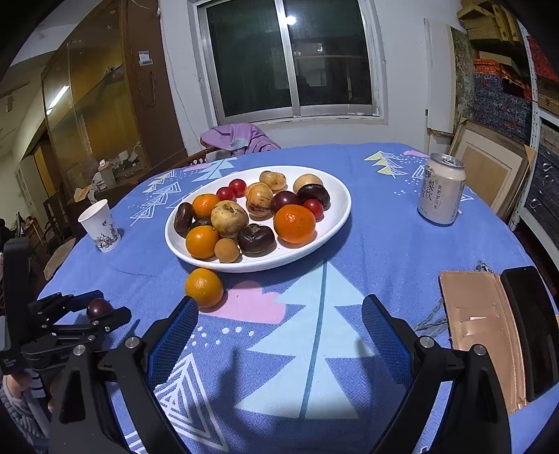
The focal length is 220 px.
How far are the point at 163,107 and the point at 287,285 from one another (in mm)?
1420

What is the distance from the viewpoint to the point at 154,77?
0.868 meters

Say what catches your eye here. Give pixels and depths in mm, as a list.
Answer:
- drink can (442, 188): 213 mm

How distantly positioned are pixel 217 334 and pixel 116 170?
1706mm

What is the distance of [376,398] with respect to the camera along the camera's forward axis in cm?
10.9

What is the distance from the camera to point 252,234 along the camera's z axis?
0.756 ft

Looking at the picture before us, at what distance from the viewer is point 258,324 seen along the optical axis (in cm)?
18.0

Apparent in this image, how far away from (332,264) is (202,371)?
0.166 meters

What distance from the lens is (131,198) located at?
49.3cm

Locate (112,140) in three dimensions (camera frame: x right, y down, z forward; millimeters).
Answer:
(-1305, -755, 1155)

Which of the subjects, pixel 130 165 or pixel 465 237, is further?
pixel 130 165

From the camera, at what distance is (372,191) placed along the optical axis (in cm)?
33.4

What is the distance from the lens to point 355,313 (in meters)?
0.173

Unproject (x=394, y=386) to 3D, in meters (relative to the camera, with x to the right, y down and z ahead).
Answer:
(0.084, 0.109, 0.113)

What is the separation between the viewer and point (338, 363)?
141mm

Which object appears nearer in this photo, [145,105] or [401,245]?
[401,245]

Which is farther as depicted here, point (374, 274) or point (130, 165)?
point (130, 165)

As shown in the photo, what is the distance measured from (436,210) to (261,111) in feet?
4.546
